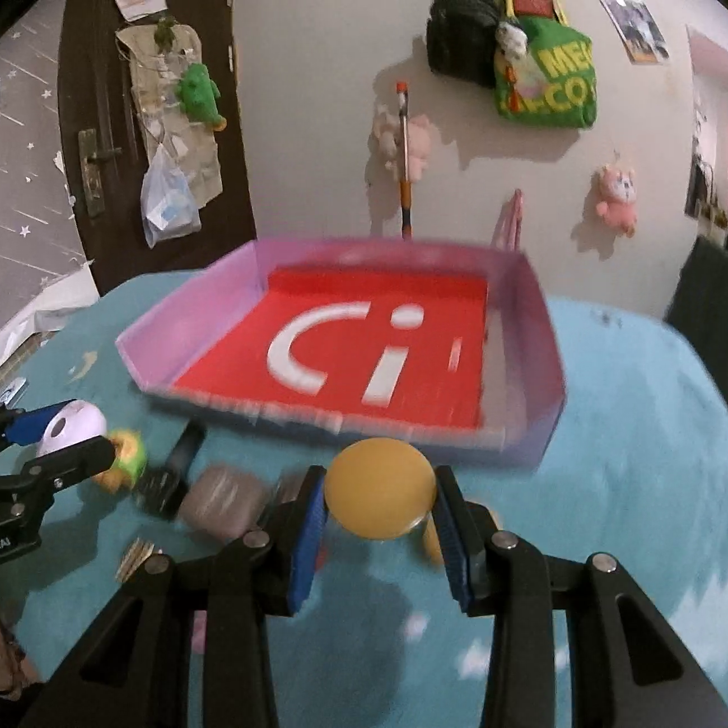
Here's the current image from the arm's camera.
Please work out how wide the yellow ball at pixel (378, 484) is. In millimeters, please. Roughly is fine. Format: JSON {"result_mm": 36}
